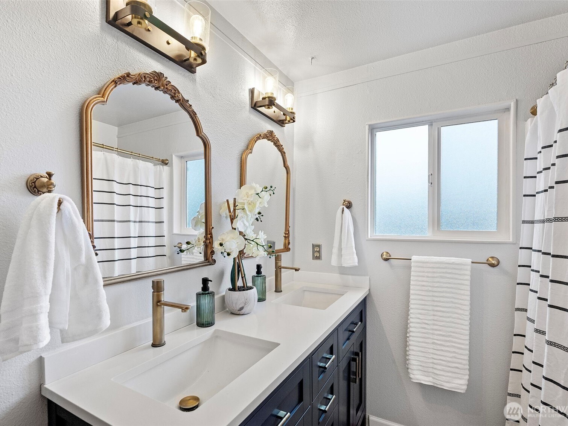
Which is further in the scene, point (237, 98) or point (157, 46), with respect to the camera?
point (237, 98)

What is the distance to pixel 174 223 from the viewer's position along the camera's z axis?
1274 mm

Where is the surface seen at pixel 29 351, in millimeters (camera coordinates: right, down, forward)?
(-633, 345, 760)

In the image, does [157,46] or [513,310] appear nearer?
[157,46]

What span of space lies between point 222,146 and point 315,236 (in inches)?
39.3

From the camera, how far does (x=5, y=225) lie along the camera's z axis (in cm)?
78

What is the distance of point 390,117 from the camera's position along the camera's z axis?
6.62 ft

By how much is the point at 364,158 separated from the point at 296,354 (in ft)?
4.65

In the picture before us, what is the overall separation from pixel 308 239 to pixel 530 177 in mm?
1307

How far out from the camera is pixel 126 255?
109 centimetres

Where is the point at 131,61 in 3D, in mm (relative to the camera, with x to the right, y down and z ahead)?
(-547, -543, 1106)

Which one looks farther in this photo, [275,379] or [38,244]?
[275,379]

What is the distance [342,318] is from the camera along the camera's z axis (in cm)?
149

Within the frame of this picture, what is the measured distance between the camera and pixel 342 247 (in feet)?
6.63

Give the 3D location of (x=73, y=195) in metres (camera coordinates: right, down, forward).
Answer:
(-0.64, -0.05, 0.92)

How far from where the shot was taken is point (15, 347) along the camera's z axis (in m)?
0.69

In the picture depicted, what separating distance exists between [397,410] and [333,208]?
134 cm

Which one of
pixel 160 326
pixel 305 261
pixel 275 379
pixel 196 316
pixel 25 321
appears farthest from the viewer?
pixel 305 261

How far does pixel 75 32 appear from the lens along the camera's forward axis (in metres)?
0.93

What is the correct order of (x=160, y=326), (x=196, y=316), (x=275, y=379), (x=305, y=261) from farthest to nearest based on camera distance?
(x=305, y=261), (x=196, y=316), (x=160, y=326), (x=275, y=379)

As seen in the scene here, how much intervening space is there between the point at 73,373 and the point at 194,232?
0.66 meters

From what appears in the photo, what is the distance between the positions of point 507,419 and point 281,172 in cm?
188

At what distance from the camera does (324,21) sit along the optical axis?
1648mm
